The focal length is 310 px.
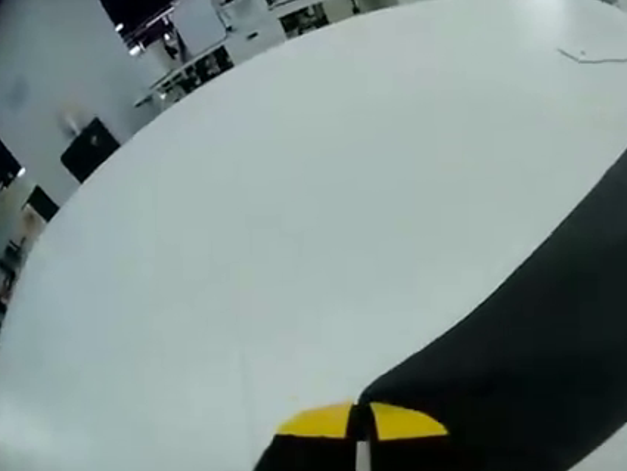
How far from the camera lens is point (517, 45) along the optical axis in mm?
330

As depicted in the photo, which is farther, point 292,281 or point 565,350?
point 292,281

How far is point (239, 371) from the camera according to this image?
0.570 ft

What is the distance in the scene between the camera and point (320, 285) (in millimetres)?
190

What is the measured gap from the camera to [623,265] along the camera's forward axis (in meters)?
0.10

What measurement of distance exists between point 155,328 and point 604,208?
1.145 feet

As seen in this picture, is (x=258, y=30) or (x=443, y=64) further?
(x=258, y=30)

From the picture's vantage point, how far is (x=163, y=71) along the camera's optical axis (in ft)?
5.95

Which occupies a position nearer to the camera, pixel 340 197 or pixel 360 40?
pixel 340 197

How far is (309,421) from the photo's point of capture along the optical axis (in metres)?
0.09

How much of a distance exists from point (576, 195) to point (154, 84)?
8.010 feet

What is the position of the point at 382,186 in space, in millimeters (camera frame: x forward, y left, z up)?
(224, -50, 37)

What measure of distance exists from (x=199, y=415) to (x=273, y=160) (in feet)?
0.81

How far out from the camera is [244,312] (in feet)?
0.66

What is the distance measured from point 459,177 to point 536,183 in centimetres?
5.6

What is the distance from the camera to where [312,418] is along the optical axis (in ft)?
0.31

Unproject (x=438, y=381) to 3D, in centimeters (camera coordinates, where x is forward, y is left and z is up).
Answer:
(11.7, -5.4, -6.3)
